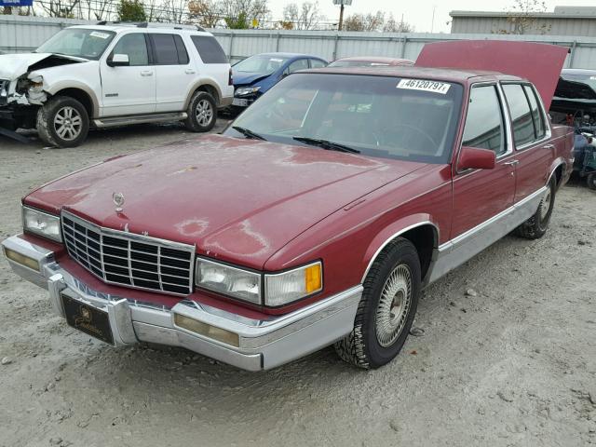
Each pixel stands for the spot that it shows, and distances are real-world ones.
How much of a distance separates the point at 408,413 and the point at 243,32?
21040 mm

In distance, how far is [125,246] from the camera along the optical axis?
259cm

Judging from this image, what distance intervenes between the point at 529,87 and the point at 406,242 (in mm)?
2802

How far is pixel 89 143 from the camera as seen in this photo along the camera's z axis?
367 inches

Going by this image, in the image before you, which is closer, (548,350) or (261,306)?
(261,306)

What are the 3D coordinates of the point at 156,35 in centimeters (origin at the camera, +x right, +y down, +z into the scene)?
(-248, -330, 978)

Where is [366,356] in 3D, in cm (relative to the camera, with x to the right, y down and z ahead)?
(36, 71, 296)

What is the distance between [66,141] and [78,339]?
6.12 metres

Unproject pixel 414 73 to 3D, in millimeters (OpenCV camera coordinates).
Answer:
(840, -1081, 3994)

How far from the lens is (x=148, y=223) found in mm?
2553

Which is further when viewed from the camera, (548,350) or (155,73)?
(155,73)

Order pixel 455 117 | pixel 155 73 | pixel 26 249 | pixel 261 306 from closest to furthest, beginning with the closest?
pixel 261 306
pixel 26 249
pixel 455 117
pixel 155 73

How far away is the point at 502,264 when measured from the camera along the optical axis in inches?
195

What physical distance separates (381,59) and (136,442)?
11.7 meters

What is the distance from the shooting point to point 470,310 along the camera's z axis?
400 centimetres

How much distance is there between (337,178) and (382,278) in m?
0.61

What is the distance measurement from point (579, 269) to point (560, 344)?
61.6 inches

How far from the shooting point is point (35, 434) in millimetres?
2537

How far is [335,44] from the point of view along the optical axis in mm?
20672

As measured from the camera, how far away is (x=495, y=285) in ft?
14.7

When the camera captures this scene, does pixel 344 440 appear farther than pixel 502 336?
No

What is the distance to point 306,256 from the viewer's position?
2.39 metres

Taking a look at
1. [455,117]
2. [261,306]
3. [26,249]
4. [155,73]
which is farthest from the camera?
[155,73]
